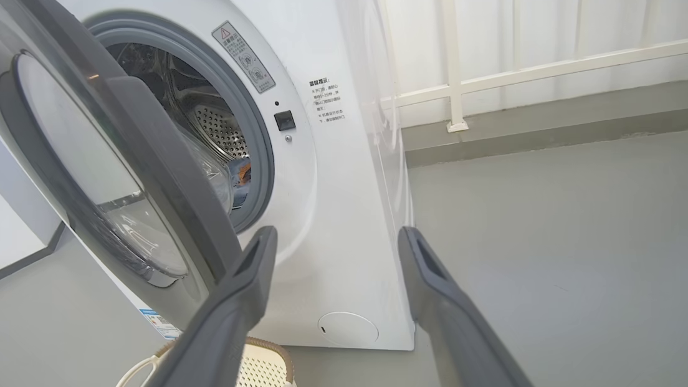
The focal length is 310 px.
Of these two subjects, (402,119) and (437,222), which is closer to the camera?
(437,222)

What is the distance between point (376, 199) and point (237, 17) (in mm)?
239

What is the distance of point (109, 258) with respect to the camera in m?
0.438

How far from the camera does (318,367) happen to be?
0.515 metres

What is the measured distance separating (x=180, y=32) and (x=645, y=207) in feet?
2.932

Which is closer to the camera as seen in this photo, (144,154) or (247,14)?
(144,154)

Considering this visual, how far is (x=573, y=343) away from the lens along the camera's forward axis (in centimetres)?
44.7

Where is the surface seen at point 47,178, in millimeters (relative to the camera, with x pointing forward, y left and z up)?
(405, 433, 21)

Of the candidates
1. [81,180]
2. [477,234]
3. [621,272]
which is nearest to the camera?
[81,180]

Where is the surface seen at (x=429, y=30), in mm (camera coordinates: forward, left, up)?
(872, -249, 475)

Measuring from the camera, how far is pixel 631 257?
0.540 m

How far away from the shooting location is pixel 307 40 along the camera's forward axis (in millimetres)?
279

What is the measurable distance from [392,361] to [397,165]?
0.321 meters

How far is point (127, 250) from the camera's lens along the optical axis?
46.0 cm

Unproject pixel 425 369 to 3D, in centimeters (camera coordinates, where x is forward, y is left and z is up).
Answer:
(47.3, -12.5, -27.0)

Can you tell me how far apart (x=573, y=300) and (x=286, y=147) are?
52.0 centimetres

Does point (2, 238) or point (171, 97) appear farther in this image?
point (2, 238)

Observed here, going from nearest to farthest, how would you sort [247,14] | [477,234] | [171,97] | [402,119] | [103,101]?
[103,101], [247,14], [171,97], [477,234], [402,119]

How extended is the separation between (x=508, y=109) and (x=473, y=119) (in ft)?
0.361

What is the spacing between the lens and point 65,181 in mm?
427

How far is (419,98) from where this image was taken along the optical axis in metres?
0.945

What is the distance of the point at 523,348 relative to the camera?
46.1 cm

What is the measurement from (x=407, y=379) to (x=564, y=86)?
3.160 feet
